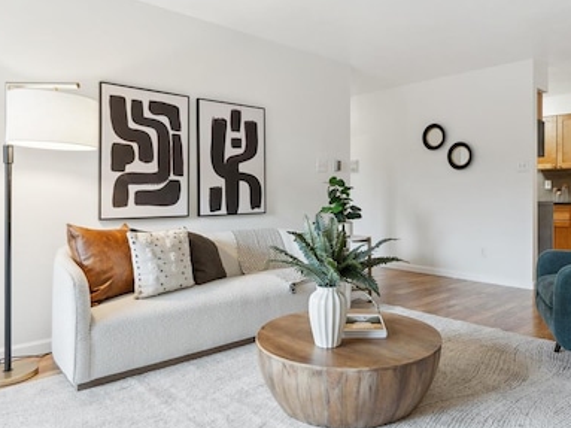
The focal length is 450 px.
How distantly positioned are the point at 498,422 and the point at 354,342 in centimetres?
73

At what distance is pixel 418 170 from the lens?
5869 mm

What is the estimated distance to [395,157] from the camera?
243 inches

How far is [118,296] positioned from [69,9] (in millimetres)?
2019

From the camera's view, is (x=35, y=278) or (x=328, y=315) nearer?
(x=328, y=315)

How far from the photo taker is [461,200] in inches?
211

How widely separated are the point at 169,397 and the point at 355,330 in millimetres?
1022

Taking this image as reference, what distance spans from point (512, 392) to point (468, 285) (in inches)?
113

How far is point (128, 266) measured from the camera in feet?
9.98

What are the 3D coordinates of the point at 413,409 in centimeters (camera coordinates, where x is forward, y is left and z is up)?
(209, -60, -91)

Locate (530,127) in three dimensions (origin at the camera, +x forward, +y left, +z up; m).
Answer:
(4.63, -2.68, 0.95)

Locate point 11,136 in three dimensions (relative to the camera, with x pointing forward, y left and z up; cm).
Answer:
(268, 150, 44)

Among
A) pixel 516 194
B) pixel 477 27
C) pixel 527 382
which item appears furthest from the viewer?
pixel 516 194

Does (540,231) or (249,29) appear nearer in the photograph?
(249,29)

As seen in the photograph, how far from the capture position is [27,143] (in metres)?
2.78

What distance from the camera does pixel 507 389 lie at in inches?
90.6

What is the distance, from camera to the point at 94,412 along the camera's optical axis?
2318 millimetres

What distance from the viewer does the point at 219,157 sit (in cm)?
405

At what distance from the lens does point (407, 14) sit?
3.58 metres

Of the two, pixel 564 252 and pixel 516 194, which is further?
pixel 516 194

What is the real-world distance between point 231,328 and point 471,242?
11.2 feet

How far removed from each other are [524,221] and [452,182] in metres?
1.03

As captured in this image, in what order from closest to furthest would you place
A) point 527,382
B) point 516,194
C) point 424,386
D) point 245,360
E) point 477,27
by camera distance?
point 424,386
point 527,382
point 245,360
point 477,27
point 516,194
